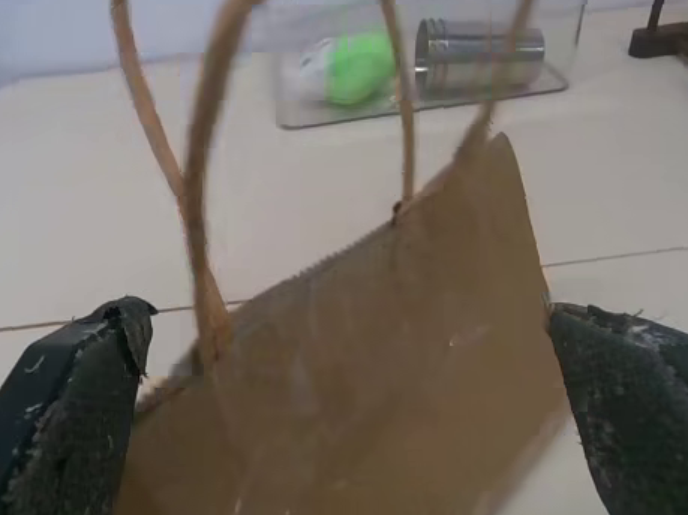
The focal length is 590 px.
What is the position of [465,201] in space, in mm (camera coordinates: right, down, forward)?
(40, -18, 198)

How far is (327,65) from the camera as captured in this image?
1.466ft

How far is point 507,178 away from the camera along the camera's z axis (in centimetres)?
20.3

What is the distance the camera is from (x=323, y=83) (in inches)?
17.78

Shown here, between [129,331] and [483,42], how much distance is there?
446mm

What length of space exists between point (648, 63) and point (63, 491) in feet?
1.90

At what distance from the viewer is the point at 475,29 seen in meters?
0.48

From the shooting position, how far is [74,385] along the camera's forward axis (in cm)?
6.9

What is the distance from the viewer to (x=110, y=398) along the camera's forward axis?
0.08 m

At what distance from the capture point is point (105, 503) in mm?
77

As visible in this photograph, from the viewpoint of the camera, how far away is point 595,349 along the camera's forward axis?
0.09m

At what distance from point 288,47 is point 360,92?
67 mm

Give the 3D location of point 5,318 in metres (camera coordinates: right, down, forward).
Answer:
(-0.191, 0.034, 0.319)

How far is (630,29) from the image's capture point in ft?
1.90

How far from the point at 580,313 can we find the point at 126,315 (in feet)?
0.24

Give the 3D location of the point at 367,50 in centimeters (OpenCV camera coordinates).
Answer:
(1.8, -15.8, 45.5)
